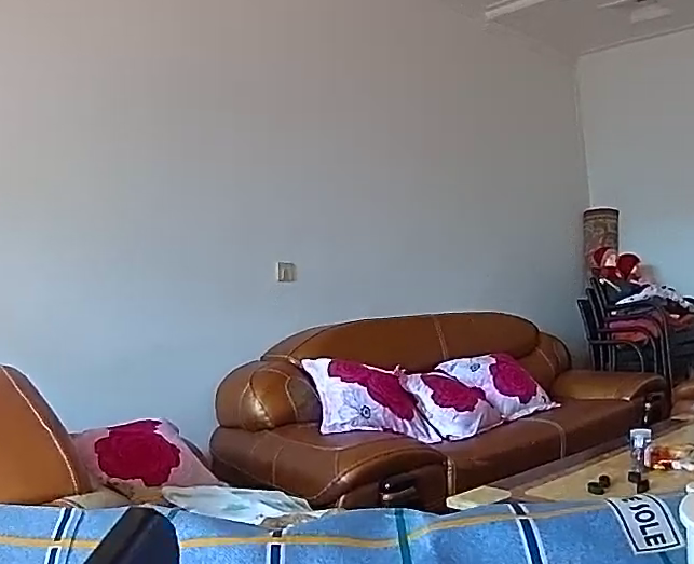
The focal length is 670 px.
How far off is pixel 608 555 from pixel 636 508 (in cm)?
4.8

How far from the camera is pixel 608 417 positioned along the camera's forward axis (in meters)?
2.92

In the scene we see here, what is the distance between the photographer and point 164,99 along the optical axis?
9.173ft

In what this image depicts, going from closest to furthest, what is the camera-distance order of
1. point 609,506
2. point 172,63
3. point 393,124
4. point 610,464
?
point 609,506
point 610,464
point 172,63
point 393,124

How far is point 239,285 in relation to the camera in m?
2.95

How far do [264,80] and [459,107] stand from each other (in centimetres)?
133.1

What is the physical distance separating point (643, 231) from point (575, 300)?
27.39 inches

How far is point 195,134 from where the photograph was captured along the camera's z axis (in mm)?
2878

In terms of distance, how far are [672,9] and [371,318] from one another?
2868 mm

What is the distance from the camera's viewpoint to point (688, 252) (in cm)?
400.5

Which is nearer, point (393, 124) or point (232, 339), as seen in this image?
point (232, 339)

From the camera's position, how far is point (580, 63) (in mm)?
4701

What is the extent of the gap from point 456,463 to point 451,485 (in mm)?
93

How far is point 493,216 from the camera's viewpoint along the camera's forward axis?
3.97 metres

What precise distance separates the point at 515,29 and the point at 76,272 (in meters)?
3.30

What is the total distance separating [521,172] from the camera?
4.19 metres

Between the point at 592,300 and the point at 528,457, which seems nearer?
the point at 528,457

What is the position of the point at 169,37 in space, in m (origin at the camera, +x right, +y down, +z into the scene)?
(-0.832, -1.112, 2.818)

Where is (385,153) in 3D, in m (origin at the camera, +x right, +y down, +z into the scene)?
(0.199, -0.689, 3.517)

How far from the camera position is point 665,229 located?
4.15 m

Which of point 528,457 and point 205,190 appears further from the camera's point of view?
point 205,190

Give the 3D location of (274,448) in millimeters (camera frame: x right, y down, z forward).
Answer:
(-276, 607, 2393)

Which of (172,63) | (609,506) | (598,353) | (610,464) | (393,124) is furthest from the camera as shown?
(598,353)
